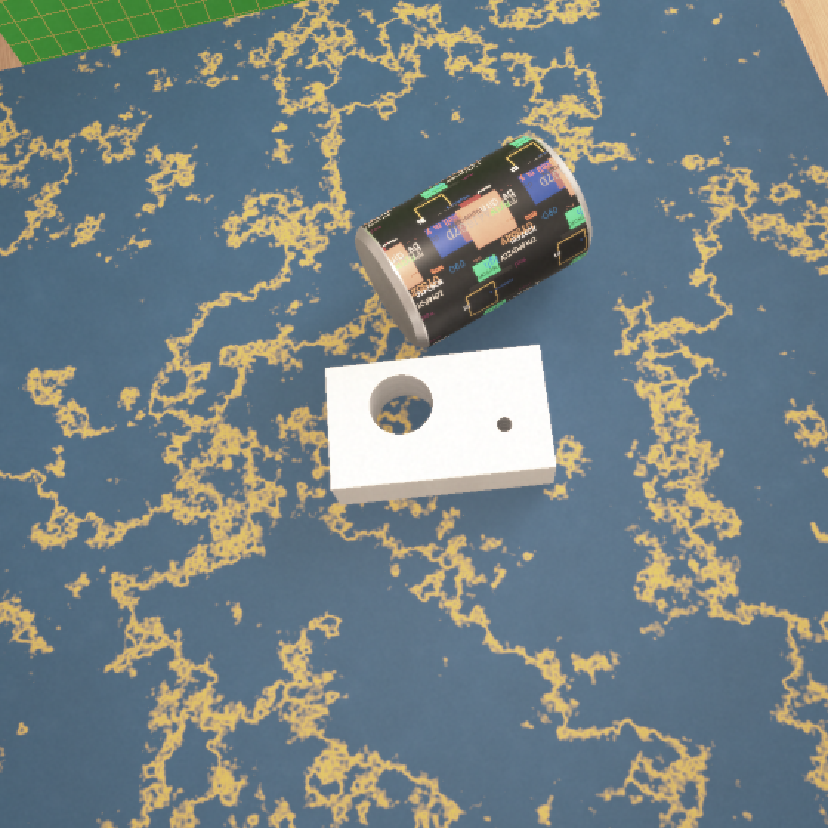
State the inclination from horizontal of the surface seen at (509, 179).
around 3 degrees
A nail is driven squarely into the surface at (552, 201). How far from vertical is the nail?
around 31 degrees
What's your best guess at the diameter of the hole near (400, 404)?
around 34 mm
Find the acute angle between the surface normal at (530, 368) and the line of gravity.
around 0 degrees
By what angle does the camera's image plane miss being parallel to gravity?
around 68 degrees
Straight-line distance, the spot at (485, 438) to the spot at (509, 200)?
around 121 mm
